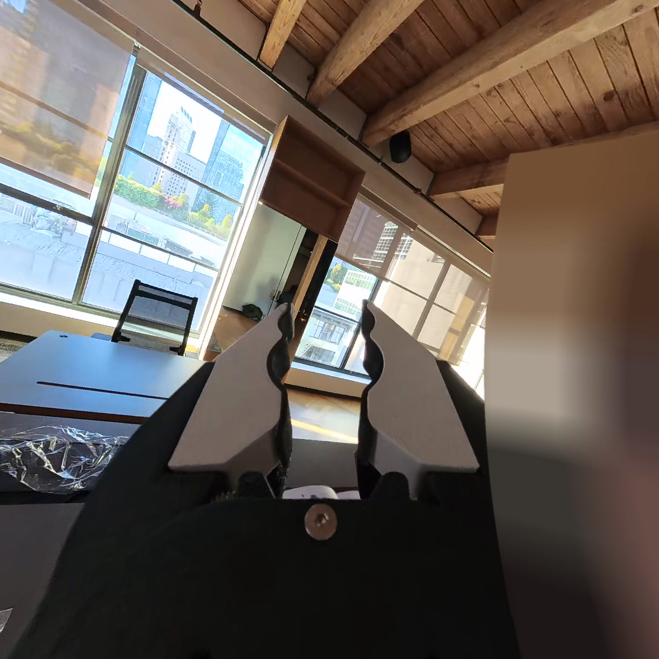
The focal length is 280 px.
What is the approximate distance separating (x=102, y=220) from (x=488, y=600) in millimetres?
3610

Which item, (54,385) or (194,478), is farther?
(54,385)

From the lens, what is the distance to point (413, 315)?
15.709 feet

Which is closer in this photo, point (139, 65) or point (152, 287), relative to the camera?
point (152, 287)

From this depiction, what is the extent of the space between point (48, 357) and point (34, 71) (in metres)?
2.45

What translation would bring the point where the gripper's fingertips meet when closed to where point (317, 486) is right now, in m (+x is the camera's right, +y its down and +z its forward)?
(-0.022, 0.308, 0.363)

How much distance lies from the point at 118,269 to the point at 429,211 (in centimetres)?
389.4

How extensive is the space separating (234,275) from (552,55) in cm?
269.2

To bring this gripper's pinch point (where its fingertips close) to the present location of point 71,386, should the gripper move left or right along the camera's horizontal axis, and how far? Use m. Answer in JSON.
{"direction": "left", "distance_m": 1.085}

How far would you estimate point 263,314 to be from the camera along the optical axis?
9.738ft

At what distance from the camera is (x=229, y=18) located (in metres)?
2.40

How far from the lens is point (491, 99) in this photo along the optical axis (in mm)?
2351

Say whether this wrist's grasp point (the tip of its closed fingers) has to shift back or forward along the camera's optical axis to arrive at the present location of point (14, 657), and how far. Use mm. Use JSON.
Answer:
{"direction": "back", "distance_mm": 112}

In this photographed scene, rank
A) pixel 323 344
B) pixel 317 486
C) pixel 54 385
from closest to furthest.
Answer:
pixel 317 486, pixel 54 385, pixel 323 344

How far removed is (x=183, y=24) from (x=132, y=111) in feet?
2.74

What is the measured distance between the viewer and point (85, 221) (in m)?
2.63

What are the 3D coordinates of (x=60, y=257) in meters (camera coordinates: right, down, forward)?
(-2.565, -0.683, 2.638)

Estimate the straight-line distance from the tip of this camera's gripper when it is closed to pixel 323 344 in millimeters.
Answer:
4065

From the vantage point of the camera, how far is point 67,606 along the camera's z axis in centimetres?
4.4

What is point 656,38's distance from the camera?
1.58 meters

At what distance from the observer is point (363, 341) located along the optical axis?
449.2cm

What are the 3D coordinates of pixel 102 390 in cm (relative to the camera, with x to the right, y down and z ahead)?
(-100.1, 26.8, 121.7)

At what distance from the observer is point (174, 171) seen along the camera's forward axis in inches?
110.49

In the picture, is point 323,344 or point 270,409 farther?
point 323,344

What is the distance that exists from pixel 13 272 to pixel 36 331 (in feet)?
1.98

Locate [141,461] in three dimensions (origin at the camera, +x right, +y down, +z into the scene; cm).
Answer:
(-4.4, 3.1, 6.4)

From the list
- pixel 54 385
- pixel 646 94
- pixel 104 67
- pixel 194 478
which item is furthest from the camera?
pixel 104 67
